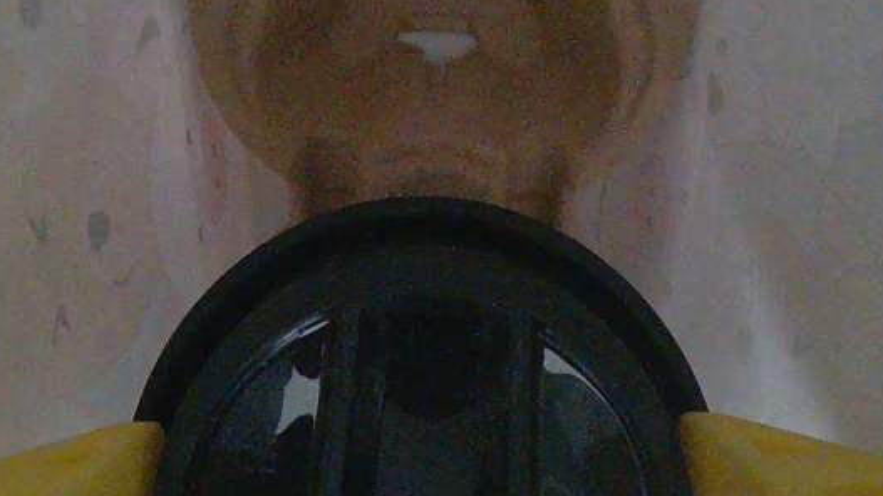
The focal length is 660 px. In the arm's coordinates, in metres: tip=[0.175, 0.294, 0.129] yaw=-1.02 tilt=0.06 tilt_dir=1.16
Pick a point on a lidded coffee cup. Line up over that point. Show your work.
Lidded coffee cup: pixel (421, 386)
Going straight down, the gripper lands at: (421, 449)
Offset right in the image ≈ 0.001 m
Offset up in the image ≈ 0.013 m
Image right, in the arm's axes = (cos(yaw), sin(yaw)) = (cos(-1.02), sin(-1.02)) = (0.523, -0.852)
Image up, in the arm's axes = (-sin(yaw), cos(yaw)) = (0.852, 0.523)
Move = offset right × image right + offset up × image up = 0.001 × (0.523, -0.852) + 0.013 × (0.852, 0.523) = (0.012, 0.006) m
Goal = tip + move = (0.175, 0.294) + (0.012, 0.006) = (0.187, 0.300) m
Distance to move = √(0.012² + 0.006²) = 0.013 m
Lined up to begin with (within 0.02 m)? 0.013 < 0.02, so yes
